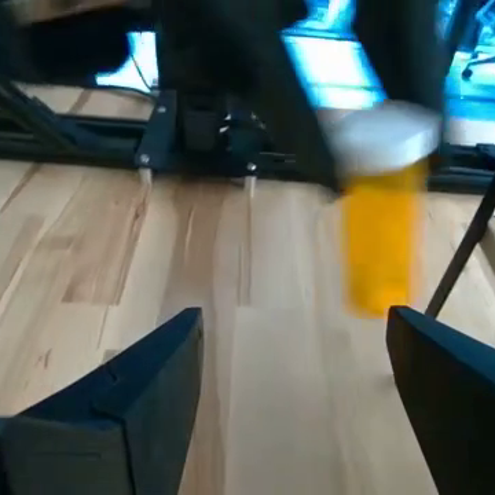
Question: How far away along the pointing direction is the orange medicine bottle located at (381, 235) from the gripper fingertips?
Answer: Approximately 1.0 in.

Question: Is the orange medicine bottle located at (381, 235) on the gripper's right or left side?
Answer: I'd say right.

